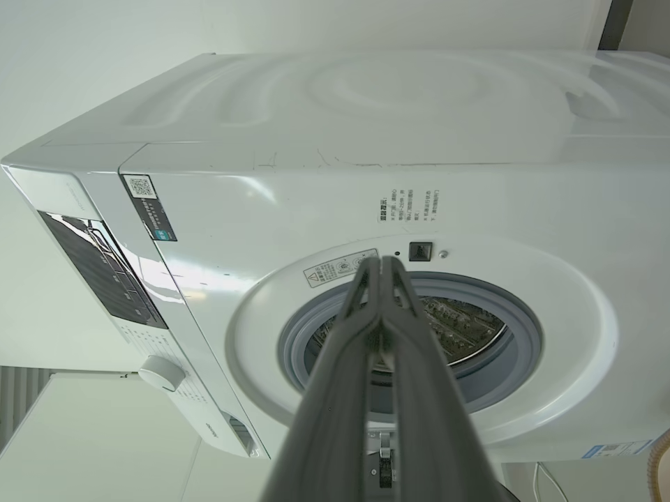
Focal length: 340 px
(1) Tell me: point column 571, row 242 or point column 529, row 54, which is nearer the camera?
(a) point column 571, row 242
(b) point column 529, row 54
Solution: (a) point column 571, row 242
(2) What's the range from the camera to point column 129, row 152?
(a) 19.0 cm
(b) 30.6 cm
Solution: (b) 30.6 cm
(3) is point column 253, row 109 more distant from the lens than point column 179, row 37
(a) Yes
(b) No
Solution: (b) No
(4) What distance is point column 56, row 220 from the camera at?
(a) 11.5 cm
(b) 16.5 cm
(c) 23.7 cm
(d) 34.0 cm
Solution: (d) 34.0 cm
